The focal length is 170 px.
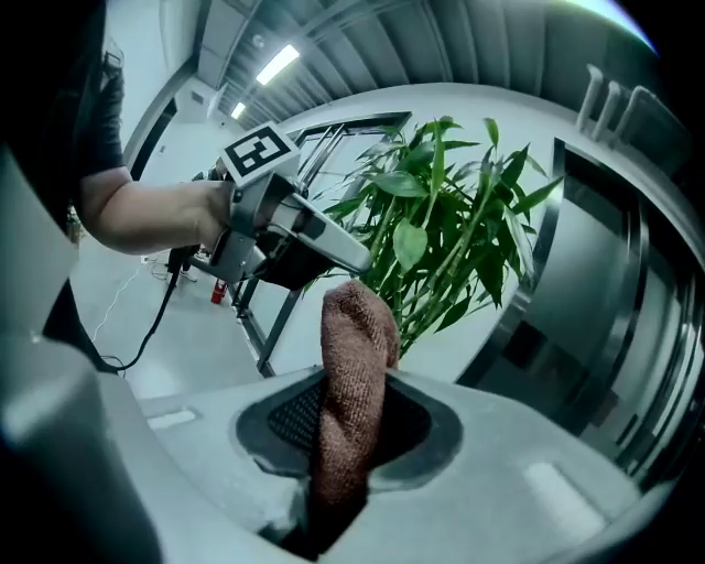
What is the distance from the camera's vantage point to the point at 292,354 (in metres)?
1.194

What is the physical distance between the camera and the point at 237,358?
1373 mm

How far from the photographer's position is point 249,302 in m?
1.808

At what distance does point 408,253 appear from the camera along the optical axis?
0.261m

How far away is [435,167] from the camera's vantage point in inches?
11.44

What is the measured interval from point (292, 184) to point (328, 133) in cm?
225.1

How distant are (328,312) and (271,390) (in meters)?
0.054

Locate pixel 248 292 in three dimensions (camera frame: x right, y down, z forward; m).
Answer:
(-1.269, 0.131, 1.797)

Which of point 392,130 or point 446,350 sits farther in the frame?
point 446,350

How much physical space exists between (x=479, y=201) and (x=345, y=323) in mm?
417

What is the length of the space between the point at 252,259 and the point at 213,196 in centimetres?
8.0

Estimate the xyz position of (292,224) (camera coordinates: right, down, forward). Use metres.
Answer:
(-0.056, -0.052, 0.142)

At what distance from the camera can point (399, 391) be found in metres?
0.067

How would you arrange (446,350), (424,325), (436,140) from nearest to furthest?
(436,140) → (424,325) → (446,350)

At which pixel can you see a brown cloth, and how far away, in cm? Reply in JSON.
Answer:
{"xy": [358, 342], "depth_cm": 8.4}

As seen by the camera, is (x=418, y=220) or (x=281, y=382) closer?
(x=281, y=382)

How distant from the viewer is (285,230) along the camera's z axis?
143 millimetres

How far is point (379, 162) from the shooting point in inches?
14.18
